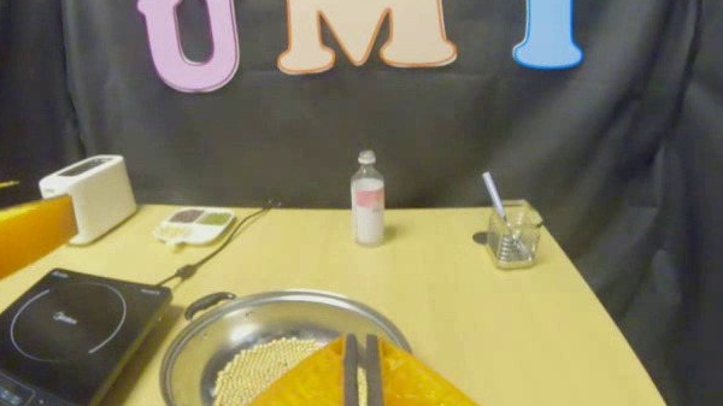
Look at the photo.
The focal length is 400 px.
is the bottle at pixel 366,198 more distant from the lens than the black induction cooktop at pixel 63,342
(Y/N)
Y

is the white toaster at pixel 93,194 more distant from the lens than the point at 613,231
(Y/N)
N

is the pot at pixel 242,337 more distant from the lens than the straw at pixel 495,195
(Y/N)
N

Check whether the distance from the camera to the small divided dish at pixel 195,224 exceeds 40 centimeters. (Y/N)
Y

